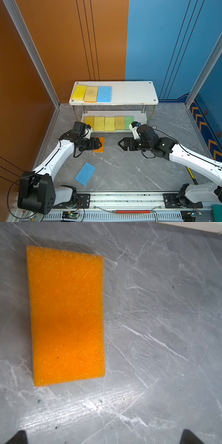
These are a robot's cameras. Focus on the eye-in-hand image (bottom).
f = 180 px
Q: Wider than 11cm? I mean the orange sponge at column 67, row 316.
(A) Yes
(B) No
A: (B) No
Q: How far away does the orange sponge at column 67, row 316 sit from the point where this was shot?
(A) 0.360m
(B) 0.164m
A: (B) 0.164m
